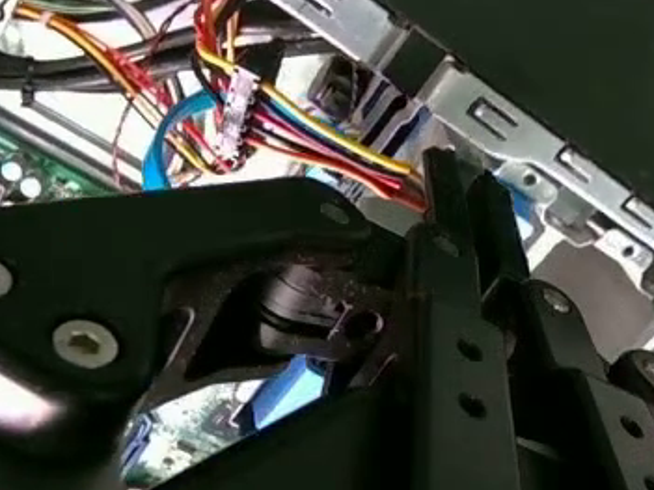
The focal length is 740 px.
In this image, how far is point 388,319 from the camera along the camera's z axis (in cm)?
10.8

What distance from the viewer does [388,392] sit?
91mm

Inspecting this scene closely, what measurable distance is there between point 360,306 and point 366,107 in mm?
168

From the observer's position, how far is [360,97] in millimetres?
281

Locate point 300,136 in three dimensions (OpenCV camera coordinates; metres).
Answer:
(-0.005, -0.023, 0.162)

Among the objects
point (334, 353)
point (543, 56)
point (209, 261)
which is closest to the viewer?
point (209, 261)

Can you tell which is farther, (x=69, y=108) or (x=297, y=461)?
(x=69, y=108)

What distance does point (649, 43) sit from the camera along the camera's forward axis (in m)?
0.147

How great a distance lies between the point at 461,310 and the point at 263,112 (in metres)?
0.077

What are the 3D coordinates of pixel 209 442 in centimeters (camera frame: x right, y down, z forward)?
(-6.2, 10.6, 40.1)

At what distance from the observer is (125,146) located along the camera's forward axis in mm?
330

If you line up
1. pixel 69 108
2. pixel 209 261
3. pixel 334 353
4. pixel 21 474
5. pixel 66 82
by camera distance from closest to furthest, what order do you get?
pixel 21 474
pixel 209 261
pixel 334 353
pixel 66 82
pixel 69 108

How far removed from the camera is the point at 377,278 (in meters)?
0.115

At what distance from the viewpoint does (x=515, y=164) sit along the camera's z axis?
17.3cm

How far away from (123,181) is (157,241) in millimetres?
258

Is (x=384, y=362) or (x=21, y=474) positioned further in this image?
(x=384, y=362)

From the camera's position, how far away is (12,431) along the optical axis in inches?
2.80

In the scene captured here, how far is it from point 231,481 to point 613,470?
0.043m

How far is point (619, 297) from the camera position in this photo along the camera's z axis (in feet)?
0.753

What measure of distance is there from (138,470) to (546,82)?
13.16 inches

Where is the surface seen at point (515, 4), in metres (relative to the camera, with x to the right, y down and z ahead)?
(0.037, -0.048, 0.143)

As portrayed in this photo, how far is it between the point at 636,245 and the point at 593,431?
11.0cm

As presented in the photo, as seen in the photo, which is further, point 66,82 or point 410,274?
point 66,82
